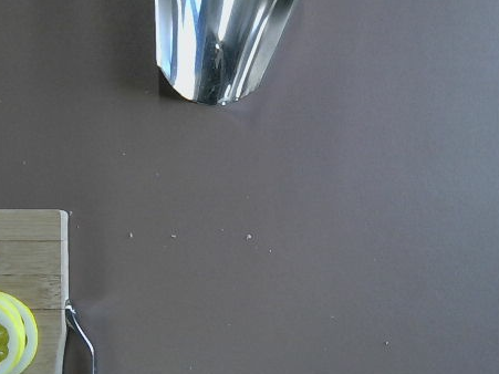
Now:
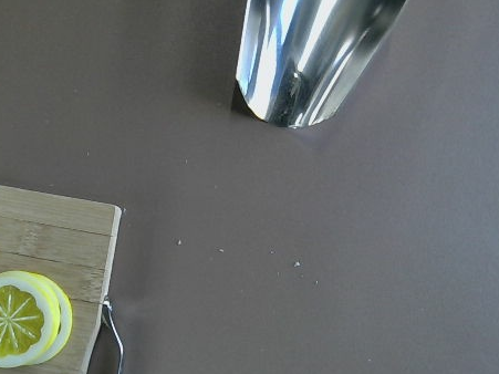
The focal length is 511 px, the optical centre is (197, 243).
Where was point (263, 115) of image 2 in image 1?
[191, 96]
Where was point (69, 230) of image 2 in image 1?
[18, 242]
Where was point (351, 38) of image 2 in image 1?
[265, 2]
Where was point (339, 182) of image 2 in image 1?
[276, 150]
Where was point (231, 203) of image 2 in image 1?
[175, 187]
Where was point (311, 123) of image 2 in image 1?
[239, 96]
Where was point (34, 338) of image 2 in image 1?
[2, 354]
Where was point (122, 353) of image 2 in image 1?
[93, 353]
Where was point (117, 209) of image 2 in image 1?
[63, 213]
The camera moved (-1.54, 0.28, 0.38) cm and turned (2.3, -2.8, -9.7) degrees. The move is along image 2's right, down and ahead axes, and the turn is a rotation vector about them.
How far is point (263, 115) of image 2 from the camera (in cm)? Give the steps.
Same point in image 1: (191, 96)
Lens distortion: small
With the camera's turn undone = (191, 96) rotated by (-2.3, 2.8, 9.7) degrees = (239, 121)
Shift in x = 239 - 263 = -24 px
Pixels from centre = 239 - 197 = 42 px
Depth = (focal length * move right - pixels from centre * move ahead) / shift = (511 * (-1.54) - 42 * 0.38) / (-24) = (-786.94 - 15.96) / (-24) = -802.9 / (-24) = 33.5 cm
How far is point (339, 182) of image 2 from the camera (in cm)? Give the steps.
Same point in image 1: (276, 150)
Lens distortion: small
With the camera's turn undone = (276, 150) rotated by (-2.3, 2.8, 9.7) degrees = (314, 187)
Shift in x = 314 - 339 = -25 px
Pixels from centre = 314 - 197 = 117 px
Depth = (focal length * move right - pixels from centre * move ahead) / shift = (511 * (-1.54) - 117 * 0.38) / (-25) = (-786.94 - 44.46) / (-25) = -831.4 / (-25) = 33.3 cm
